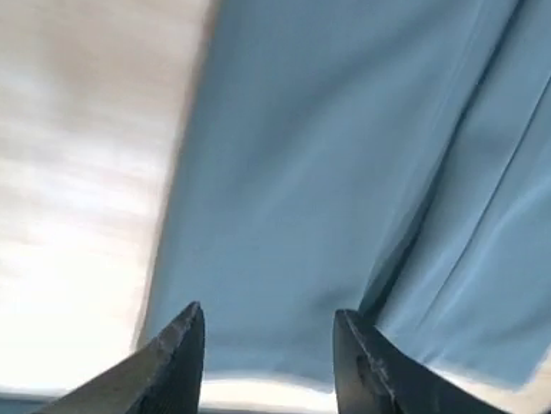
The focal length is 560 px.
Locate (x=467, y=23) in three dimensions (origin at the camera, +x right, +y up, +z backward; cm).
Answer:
(7.1, 6.7, -21.0)

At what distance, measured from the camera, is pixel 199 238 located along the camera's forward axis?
22.5cm

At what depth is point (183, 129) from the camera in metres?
0.202

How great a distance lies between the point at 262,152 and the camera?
214 millimetres

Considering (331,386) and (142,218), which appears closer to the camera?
(142,218)

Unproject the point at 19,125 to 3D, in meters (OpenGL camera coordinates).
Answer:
(-0.084, 0.026, -0.187)

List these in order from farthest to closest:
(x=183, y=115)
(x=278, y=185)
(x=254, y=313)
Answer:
(x=254, y=313) → (x=278, y=185) → (x=183, y=115)

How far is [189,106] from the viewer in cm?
19.8

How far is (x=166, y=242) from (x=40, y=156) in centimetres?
5.6

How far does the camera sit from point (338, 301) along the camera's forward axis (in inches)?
10.29

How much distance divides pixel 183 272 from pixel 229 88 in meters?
0.079

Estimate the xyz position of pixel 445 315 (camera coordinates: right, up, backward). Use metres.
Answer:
(0.088, -0.056, -0.286)

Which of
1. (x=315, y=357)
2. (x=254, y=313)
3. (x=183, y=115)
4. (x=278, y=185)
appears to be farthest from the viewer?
(x=315, y=357)

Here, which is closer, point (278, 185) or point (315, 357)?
point (278, 185)

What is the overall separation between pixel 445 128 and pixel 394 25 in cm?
5.0

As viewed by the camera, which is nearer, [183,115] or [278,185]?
[183,115]

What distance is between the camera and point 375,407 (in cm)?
8.3

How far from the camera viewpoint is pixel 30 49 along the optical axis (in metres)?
0.177

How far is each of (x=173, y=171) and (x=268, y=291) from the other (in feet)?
0.238

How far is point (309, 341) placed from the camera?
27.0 cm

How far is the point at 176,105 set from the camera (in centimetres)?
19.7

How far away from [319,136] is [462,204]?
0.079 metres

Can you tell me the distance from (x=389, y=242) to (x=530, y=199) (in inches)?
2.80
